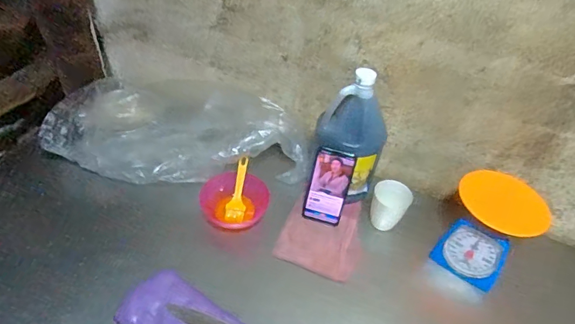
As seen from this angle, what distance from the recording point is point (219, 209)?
2.773 feet

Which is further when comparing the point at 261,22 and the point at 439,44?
the point at 261,22

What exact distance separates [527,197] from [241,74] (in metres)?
0.66

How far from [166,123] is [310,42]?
0.41 meters

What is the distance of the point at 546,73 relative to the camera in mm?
701

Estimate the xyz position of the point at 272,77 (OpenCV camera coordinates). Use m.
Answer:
(-0.035, -0.198, 0.948)

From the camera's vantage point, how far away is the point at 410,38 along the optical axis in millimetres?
762

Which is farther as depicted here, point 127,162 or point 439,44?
point 127,162

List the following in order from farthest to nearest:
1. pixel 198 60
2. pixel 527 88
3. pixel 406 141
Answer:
pixel 198 60 > pixel 406 141 > pixel 527 88

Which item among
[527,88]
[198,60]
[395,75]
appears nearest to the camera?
[527,88]

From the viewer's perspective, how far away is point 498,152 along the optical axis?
0.84m

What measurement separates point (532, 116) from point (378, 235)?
384 mm

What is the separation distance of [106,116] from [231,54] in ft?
1.05

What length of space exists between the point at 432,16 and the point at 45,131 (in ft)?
2.60

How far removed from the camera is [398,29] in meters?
0.76

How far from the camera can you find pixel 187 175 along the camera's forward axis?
0.87 metres

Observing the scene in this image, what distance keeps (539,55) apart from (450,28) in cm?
15.4

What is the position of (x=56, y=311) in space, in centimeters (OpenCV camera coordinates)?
(-38.0, 24.5, 66.3)

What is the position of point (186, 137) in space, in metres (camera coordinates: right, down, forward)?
(-0.248, -0.059, 0.996)

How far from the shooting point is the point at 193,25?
0.94 m

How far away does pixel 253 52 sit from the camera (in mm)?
922

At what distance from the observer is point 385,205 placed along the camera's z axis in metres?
0.83

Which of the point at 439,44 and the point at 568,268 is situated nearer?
the point at 439,44
